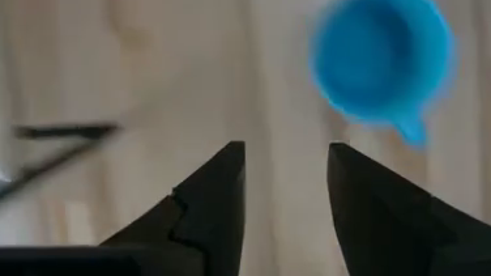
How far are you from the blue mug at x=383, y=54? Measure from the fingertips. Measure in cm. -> 23.6 cm
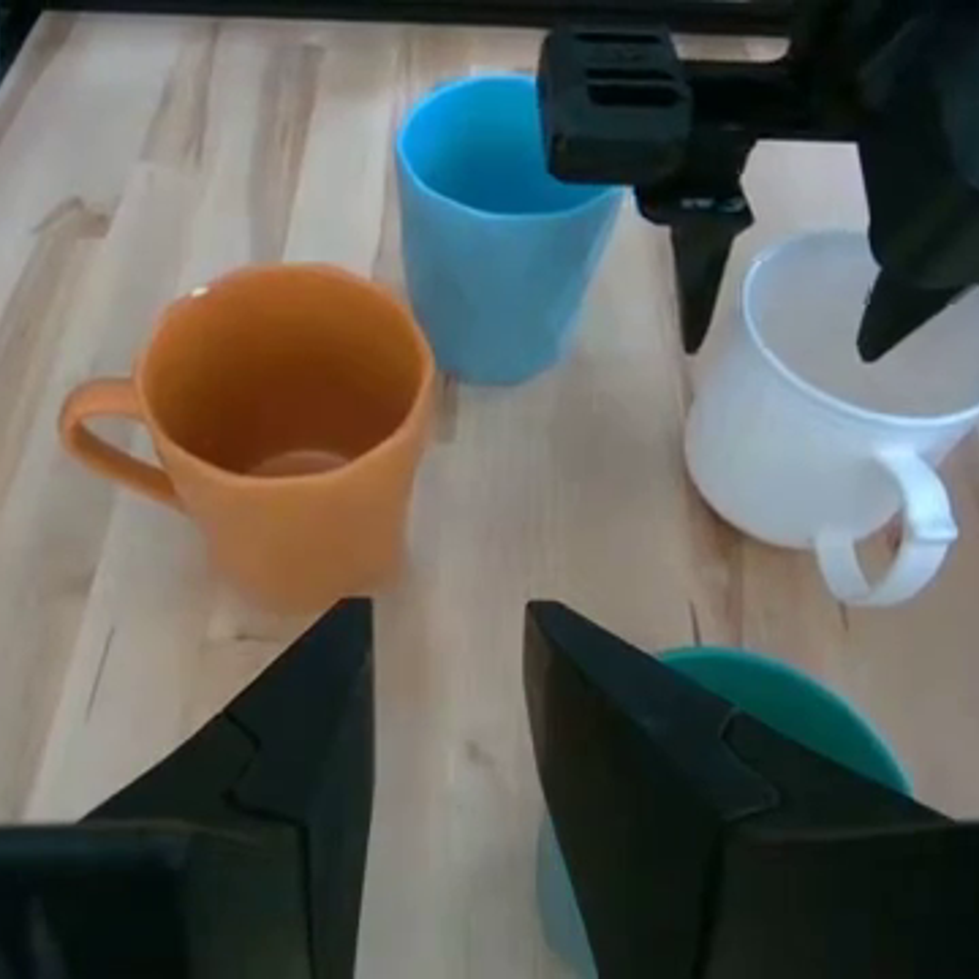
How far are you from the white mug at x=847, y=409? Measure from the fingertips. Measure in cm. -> 18.9 cm
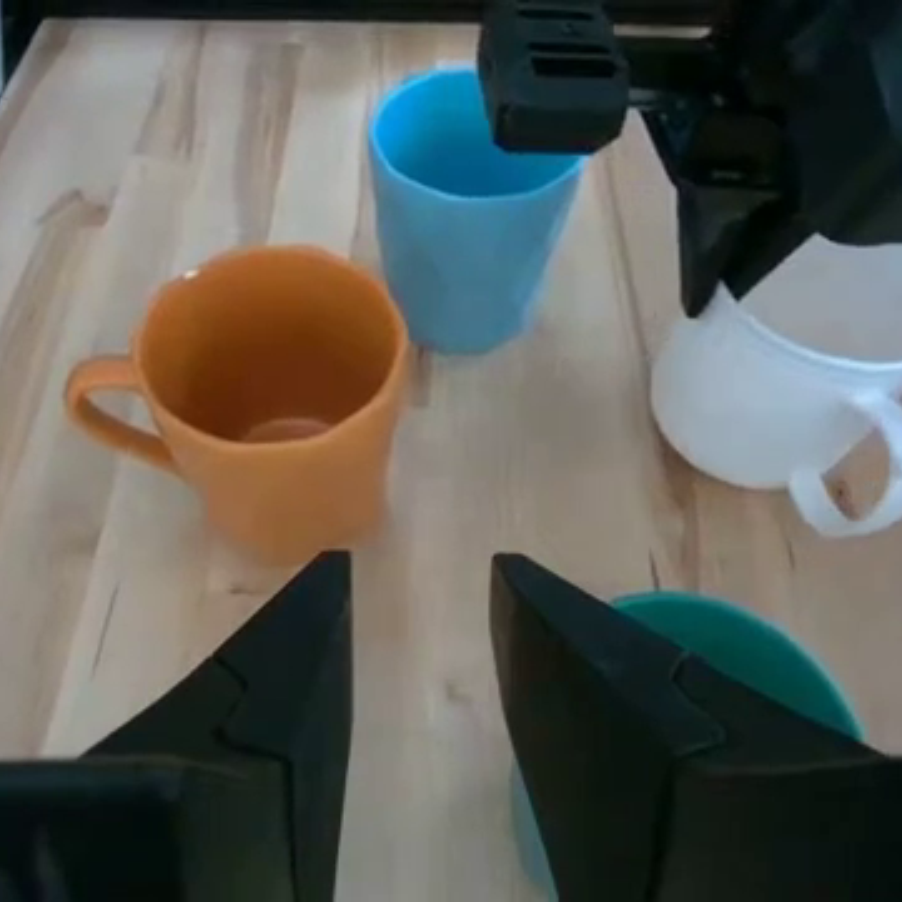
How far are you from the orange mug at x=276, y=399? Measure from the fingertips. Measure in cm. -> 22.5 cm
